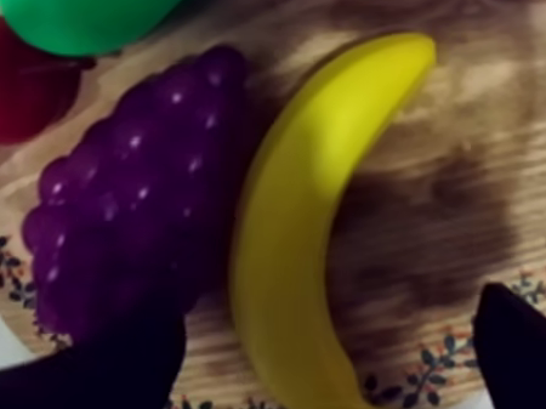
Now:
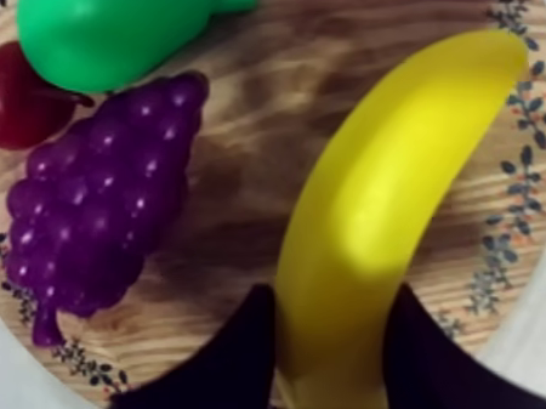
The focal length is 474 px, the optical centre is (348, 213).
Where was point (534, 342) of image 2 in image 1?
out of view
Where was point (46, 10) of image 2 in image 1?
out of view
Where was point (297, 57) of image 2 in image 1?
out of view
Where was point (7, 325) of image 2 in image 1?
[22, 340]
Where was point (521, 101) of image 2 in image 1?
out of view
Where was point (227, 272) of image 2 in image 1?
hidden
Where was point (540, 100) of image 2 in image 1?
out of view
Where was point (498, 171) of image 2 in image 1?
out of view
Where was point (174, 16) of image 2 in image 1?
out of view
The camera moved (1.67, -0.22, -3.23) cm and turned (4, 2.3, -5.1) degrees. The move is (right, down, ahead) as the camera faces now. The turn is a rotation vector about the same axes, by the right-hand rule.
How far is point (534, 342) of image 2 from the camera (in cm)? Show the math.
Same point in image 1: out of view, so can't triangulate
Depth by eye ≈ 22.4 cm
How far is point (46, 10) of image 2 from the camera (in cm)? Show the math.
Same point in image 1: out of view, so can't triangulate
Depth by eye ≈ 12.6 cm
